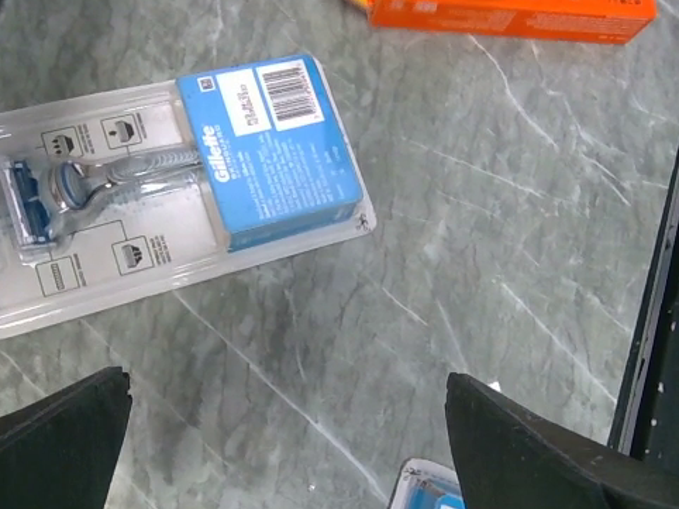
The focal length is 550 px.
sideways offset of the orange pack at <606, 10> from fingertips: Right by 18 centimeters.
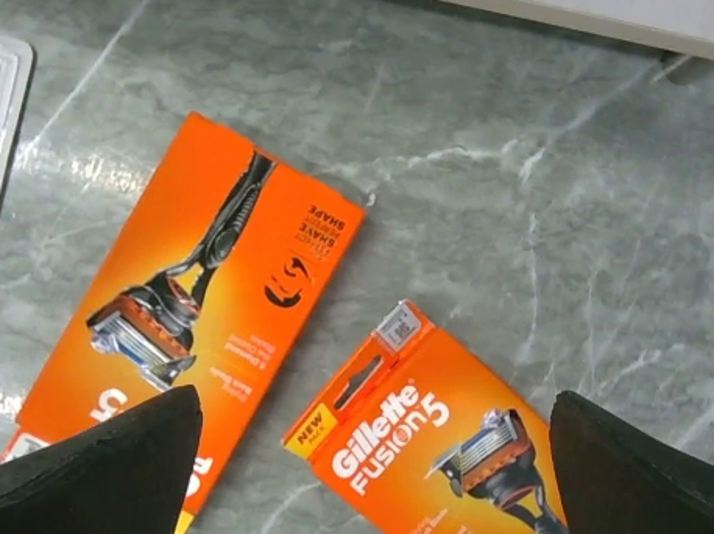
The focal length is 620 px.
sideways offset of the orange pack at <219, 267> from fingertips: Left by 8 centimeters.
